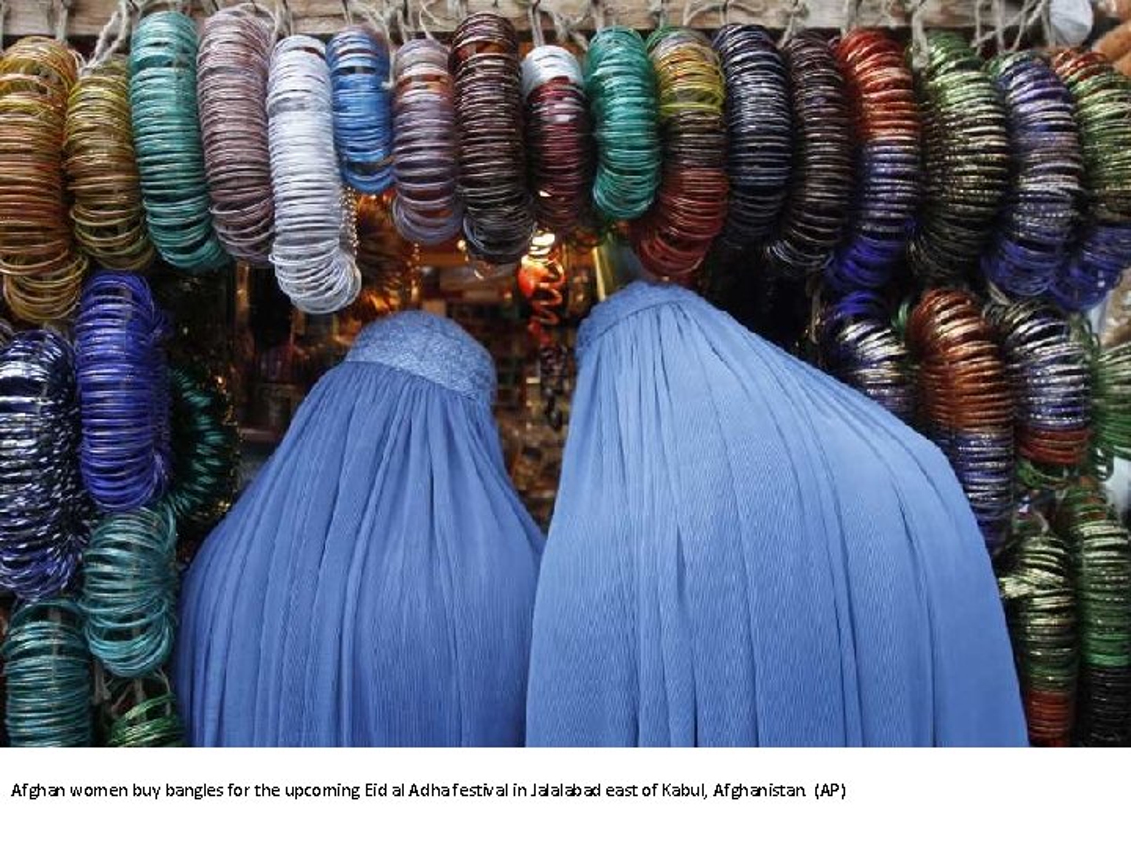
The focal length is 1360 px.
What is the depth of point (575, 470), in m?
1.442
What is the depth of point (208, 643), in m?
1.437
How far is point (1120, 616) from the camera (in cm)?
148.5
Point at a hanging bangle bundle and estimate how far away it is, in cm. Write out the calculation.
Position in the image: (308, 184)
Edges: (292, 36), (321, 313)
Span in the image = √((321 − 292)² + (313 − 36)²) = 279 px
Actual span ≈ 28.0 cm
Depth = focal length × actual span ÷ span in the image = 1360 × 28.0 ÷ 279 = 136.5 cm
